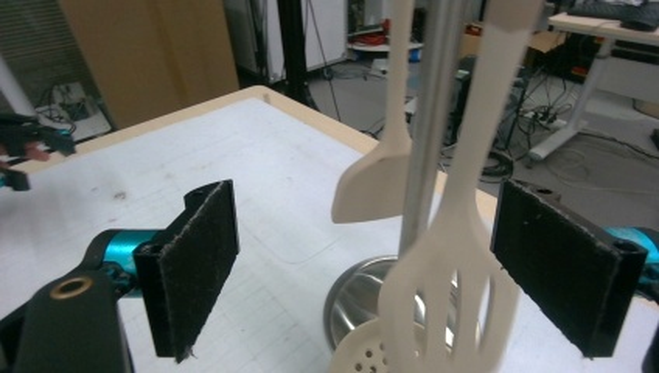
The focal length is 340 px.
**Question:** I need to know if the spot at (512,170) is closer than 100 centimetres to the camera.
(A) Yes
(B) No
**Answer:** (B)

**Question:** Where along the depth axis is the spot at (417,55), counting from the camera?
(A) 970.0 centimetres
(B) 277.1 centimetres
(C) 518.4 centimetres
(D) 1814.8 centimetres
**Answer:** (B)

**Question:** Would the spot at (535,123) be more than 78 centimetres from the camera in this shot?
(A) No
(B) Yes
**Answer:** (B)

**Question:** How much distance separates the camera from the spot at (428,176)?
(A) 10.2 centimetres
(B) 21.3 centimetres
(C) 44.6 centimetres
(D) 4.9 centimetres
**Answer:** (B)

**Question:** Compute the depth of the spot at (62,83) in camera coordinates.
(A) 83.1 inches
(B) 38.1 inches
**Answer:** (A)

